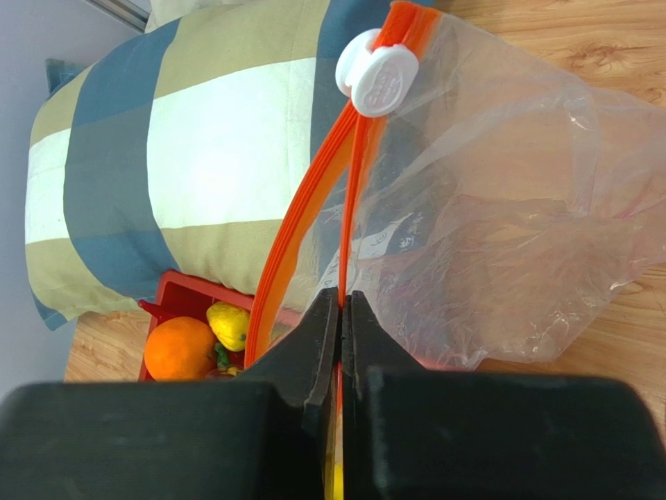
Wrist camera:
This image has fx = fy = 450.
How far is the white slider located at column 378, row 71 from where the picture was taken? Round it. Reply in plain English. In camera coordinates, the white slider located at column 378, row 71 has a depth of 11 centimetres.
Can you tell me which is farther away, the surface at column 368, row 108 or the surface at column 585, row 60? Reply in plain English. When the surface at column 368, row 108 and the surface at column 585, row 60 are compared by camera distance, the farther is the surface at column 585, row 60.
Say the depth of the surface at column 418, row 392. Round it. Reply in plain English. The photo places the surface at column 418, row 392 at a depth of 3 centimetres.
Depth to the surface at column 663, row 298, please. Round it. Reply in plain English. In this image, the depth of the surface at column 663, row 298 is roughly 33 centimetres.
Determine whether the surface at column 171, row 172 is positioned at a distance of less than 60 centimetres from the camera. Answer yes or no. yes
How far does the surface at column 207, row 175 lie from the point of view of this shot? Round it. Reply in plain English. The surface at column 207, row 175 is at a depth of 42 centimetres.
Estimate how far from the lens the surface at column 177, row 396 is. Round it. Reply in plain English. The range from the camera to the surface at column 177, row 396 is 3 centimetres.
